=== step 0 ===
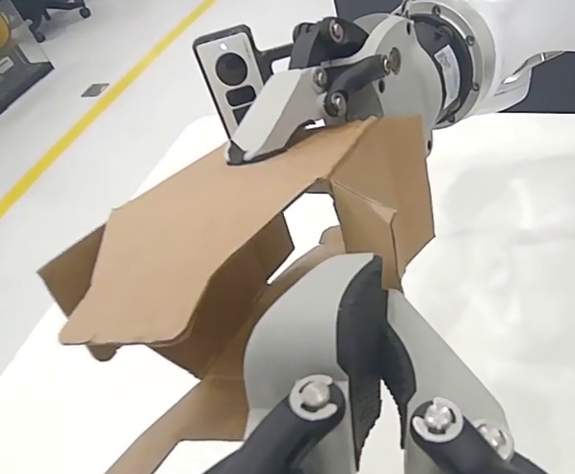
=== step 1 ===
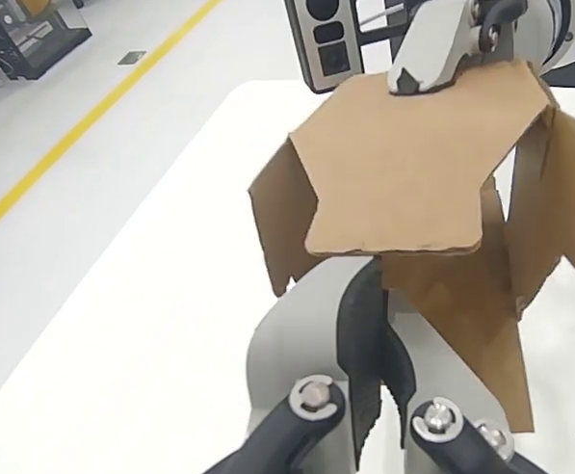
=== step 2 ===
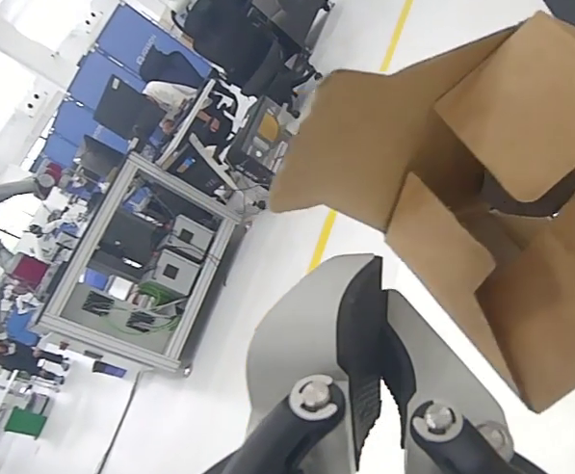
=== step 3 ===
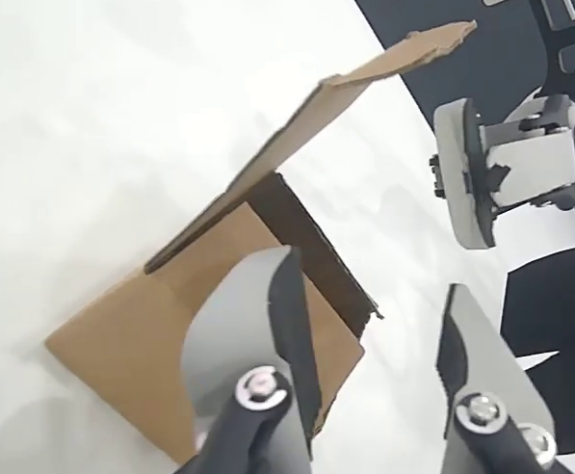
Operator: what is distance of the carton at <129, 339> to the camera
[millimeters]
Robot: 172mm.
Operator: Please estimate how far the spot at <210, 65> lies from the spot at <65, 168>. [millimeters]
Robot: 141mm.
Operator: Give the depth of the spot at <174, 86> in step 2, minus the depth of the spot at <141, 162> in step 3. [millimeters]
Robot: 3834mm.
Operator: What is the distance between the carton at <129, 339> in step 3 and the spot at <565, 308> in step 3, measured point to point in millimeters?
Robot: 679mm.
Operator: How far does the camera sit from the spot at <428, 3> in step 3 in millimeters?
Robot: 1012mm.
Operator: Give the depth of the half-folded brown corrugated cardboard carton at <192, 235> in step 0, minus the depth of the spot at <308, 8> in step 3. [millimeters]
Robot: -314mm.
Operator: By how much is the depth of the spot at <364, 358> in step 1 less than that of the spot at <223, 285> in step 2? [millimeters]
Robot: 3222mm.
